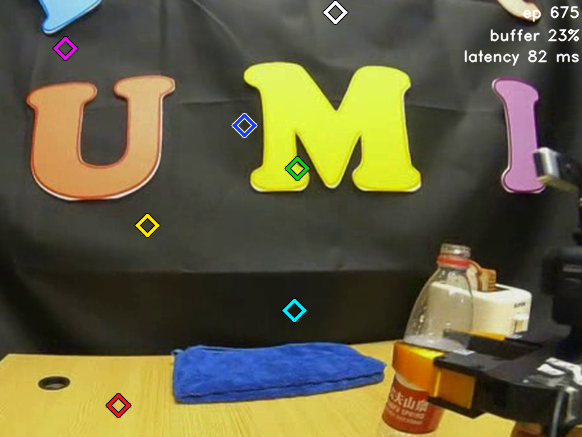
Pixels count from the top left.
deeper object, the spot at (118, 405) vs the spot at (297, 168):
the spot at (297, 168)
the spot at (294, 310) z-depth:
29.9 inches
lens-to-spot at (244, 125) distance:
30.9 inches
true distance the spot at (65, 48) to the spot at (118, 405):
32.8 inches
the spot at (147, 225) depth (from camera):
28.3 inches
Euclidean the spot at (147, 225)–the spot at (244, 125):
11.3 inches
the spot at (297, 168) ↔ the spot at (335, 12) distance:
17.8 inches
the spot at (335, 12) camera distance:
33.4 inches
